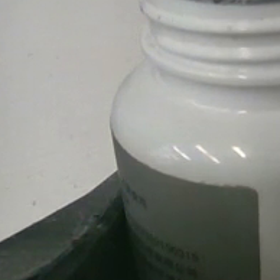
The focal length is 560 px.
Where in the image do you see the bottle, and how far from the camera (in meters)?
(257, 180), 0.080 meters

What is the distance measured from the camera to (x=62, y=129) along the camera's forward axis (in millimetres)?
410

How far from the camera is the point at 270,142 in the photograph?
0.079 metres

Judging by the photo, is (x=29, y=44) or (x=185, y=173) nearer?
(x=185, y=173)

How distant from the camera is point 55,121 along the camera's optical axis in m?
0.414

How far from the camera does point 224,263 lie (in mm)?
89

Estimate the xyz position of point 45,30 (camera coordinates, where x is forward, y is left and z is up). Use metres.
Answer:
(0.449, 0.070, 0.084)

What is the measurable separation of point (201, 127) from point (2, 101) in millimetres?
368

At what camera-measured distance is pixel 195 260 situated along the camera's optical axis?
0.299 feet

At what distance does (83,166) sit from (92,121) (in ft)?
0.107

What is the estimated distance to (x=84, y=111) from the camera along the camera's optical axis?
0.410 metres

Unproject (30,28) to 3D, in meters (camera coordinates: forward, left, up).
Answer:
(0.454, 0.082, 0.087)

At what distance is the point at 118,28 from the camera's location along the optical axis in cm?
42.9

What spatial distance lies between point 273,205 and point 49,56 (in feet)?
1.224

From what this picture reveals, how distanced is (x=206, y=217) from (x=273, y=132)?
0.017m

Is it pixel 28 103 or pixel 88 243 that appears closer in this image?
pixel 88 243

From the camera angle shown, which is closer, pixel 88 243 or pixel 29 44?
pixel 88 243

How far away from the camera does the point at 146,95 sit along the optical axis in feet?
0.299
